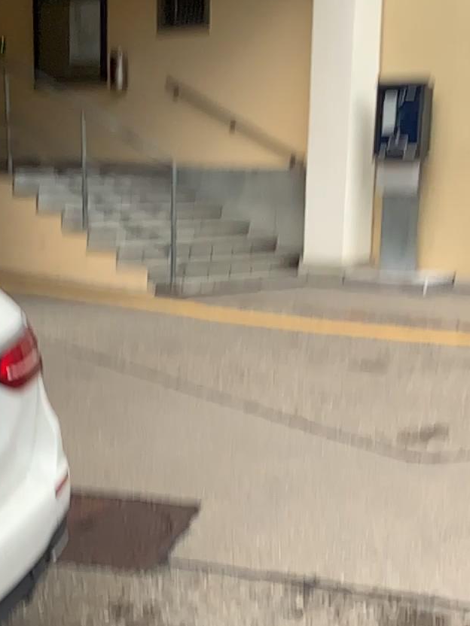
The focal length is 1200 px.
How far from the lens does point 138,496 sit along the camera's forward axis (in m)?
4.37

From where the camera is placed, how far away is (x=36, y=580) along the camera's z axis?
348 centimetres

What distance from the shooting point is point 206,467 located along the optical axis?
4634 millimetres

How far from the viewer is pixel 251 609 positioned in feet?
11.5

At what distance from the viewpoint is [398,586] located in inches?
147
